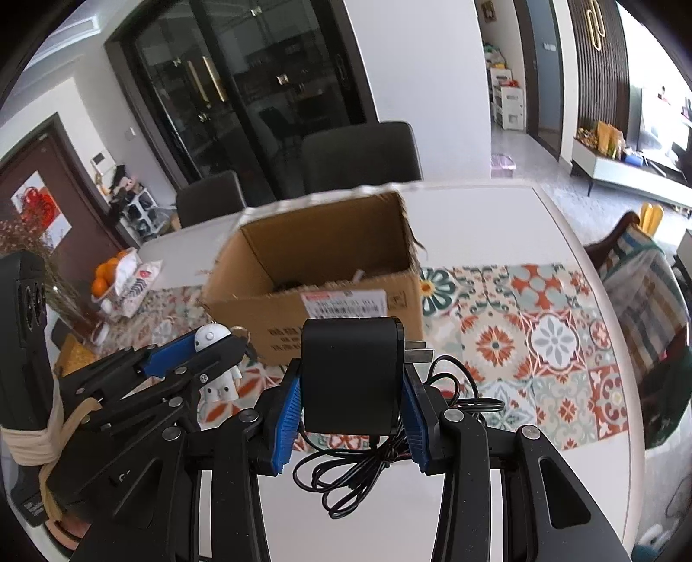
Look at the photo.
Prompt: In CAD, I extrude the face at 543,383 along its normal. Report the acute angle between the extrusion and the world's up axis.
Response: About 0 deg.

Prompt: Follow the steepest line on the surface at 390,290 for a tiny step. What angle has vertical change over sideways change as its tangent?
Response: About 88 deg.

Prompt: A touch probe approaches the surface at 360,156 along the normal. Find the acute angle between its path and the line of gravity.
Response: About 64 deg.

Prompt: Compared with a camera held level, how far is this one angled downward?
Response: About 45 deg.

